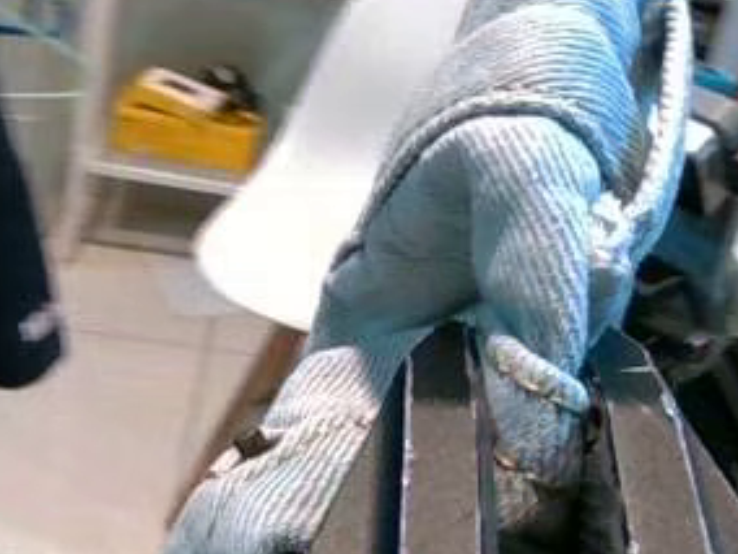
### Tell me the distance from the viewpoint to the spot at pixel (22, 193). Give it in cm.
I'd say 85 cm.

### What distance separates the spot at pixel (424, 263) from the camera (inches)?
Approximately 4 in.

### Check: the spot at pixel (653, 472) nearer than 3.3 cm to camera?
nope

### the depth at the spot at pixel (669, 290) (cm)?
Approximately 42 cm.

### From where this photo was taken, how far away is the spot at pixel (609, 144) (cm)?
It's roughly 10 cm from the lens.

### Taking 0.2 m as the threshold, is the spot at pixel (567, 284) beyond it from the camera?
nope

